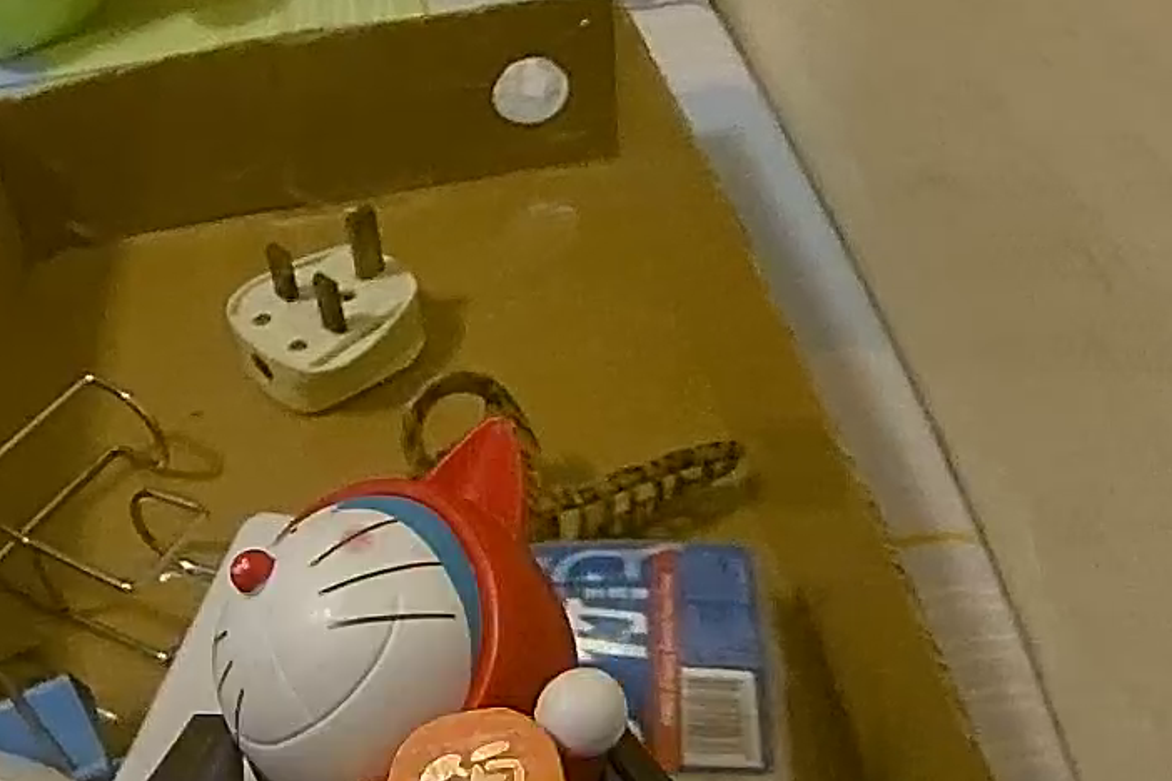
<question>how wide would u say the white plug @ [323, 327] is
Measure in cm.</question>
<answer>5.4 centimetres</answer>
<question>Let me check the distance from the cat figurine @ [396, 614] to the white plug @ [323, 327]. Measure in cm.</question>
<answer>22.4 centimetres</answer>
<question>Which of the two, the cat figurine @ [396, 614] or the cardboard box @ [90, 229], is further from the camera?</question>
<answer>the cardboard box</answer>
